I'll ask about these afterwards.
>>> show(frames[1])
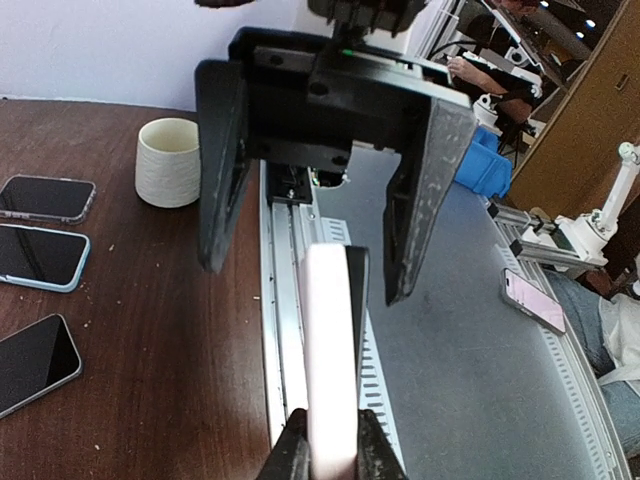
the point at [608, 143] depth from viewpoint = 201.9 cm
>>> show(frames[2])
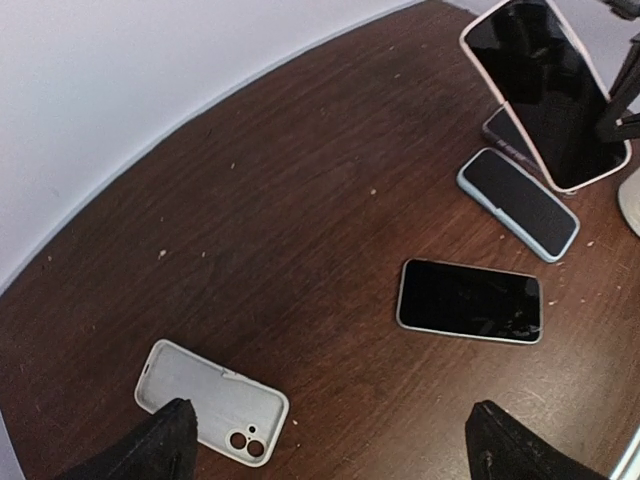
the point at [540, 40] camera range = 17.0 cm
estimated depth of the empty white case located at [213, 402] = 28.2 cm
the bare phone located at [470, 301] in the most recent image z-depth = 29.9 cm
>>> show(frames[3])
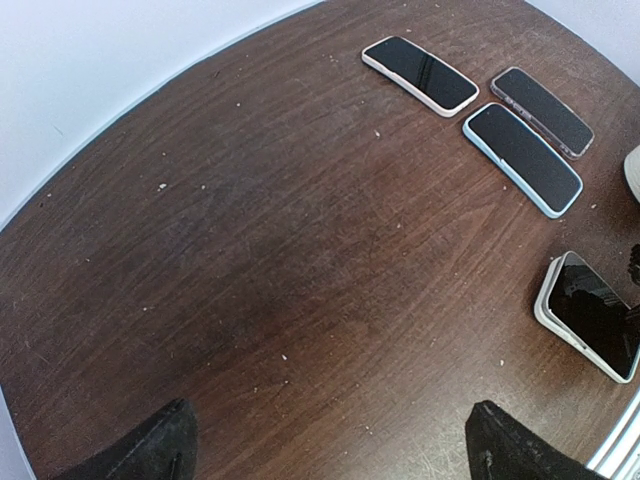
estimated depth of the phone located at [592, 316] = 25.2 cm
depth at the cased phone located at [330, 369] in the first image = 7.7 cm
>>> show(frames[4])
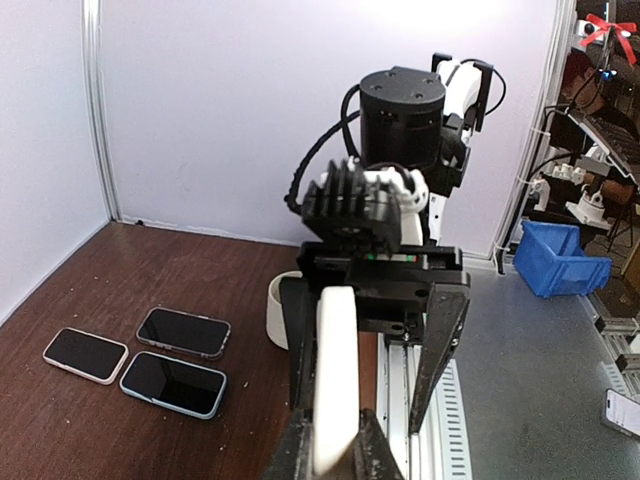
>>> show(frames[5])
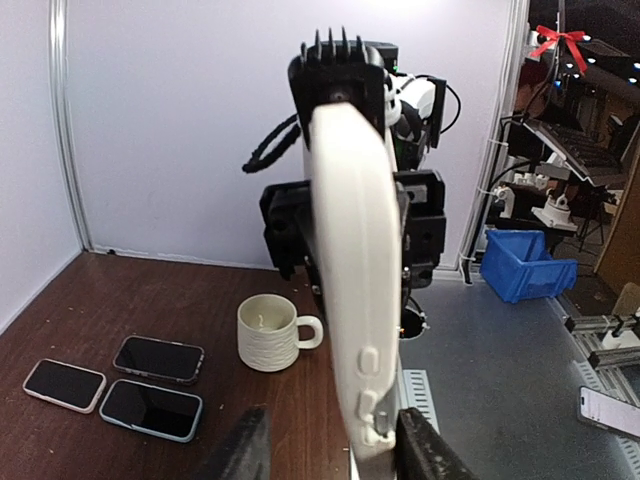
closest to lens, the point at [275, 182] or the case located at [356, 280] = the case located at [356, 280]
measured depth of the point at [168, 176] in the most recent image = 70.9 cm
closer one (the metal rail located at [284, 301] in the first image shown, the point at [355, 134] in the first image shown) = the point at [355, 134] in the first image shown
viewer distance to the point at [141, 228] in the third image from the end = 33.5 cm
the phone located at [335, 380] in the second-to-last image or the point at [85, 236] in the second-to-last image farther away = the point at [85, 236] in the second-to-last image
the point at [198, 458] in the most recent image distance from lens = 35.3 cm
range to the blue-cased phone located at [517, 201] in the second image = 33.7 cm
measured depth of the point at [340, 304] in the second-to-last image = 11.0 cm
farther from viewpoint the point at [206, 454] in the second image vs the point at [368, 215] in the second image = the point at [368, 215] in the second image
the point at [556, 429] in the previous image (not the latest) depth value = 38.0 cm
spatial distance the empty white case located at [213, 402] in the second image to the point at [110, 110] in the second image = 40.1 cm
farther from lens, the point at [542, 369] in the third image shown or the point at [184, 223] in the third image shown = the point at [184, 223] in the third image shown
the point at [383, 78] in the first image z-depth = 12.1 cm
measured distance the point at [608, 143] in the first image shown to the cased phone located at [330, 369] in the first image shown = 314.6 cm
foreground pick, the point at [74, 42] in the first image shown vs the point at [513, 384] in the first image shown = the point at [513, 384] in the first image shown
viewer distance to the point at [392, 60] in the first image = 13.1 cm
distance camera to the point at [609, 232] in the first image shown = 66.7 cm
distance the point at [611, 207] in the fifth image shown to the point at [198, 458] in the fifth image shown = 492.2 cm
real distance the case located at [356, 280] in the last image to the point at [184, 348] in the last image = 52.8 cm
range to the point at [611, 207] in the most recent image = 330.1 cm
